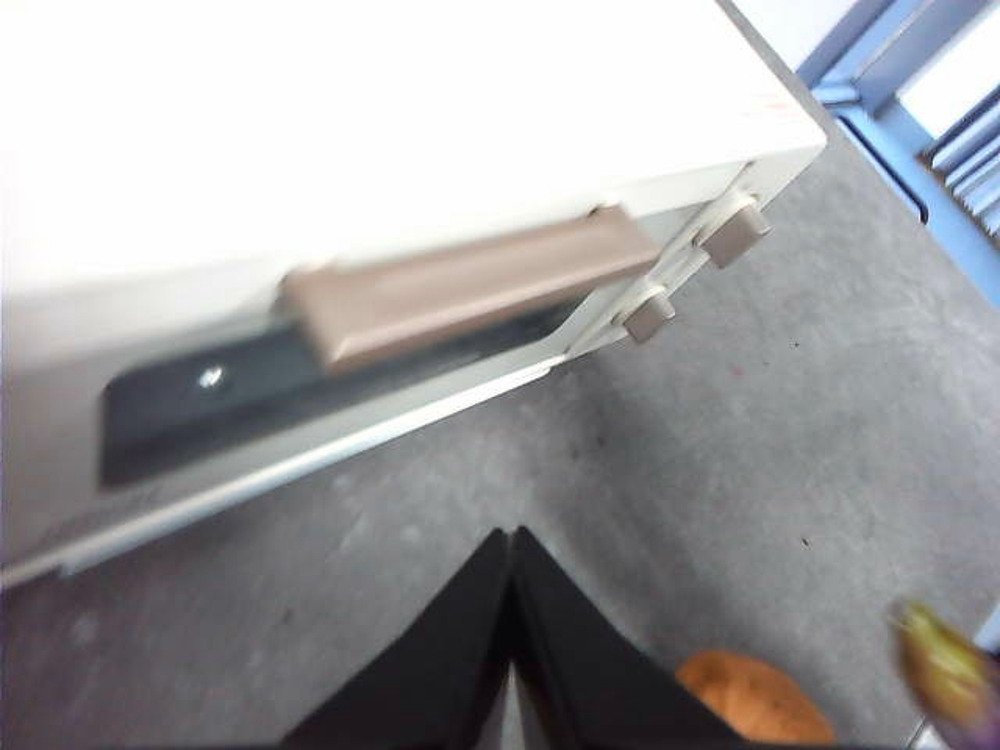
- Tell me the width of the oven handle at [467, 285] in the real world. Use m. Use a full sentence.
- To fit around the oven handle at [467, 285], the fingers should spread 0.027 metres.
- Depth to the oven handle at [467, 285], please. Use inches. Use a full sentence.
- Looking through the camera, the oven handle at [467, 285] is about 8.2 inches away.
